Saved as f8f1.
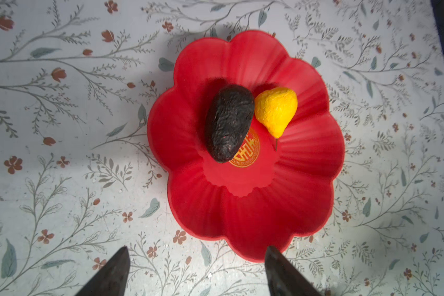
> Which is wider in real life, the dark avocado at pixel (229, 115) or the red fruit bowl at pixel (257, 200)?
red fruit bowl
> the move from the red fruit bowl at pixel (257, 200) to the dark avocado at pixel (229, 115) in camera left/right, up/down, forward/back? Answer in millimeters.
left by 48 / up by 100 / back by 49
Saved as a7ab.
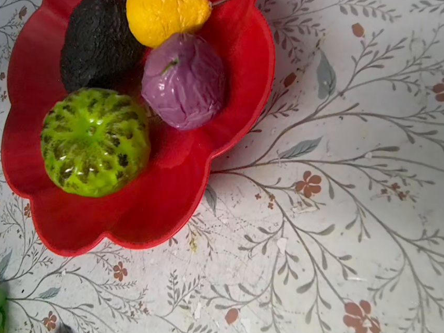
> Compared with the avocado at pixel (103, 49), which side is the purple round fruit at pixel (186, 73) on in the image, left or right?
right
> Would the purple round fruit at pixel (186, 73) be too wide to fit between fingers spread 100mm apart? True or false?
false
